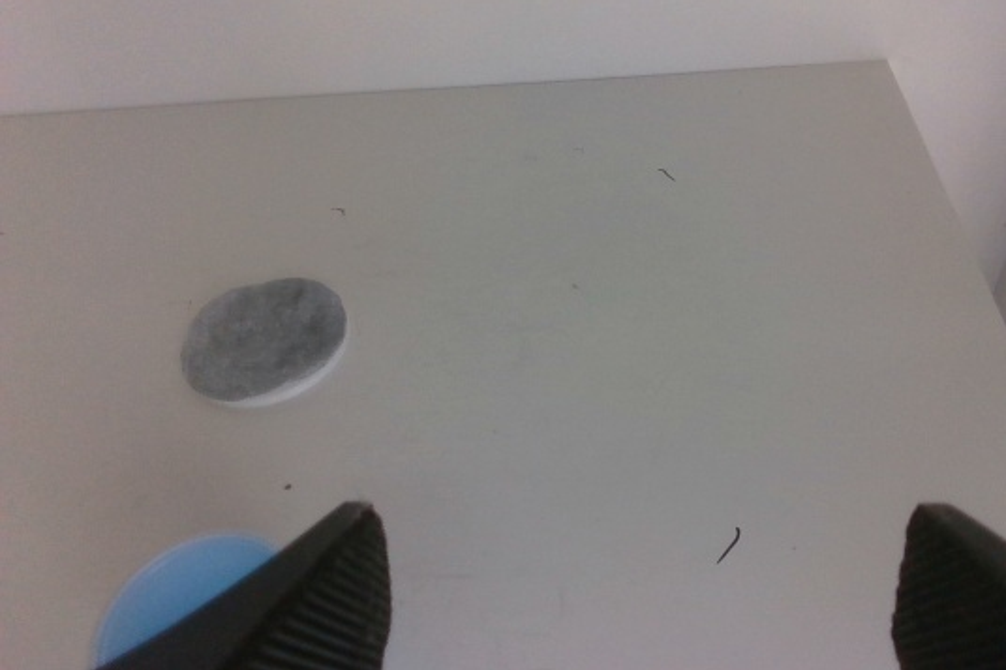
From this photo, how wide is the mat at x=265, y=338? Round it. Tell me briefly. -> I'd estimate 9cm.
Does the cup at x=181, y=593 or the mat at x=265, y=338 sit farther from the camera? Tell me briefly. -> The farther one is the mat.
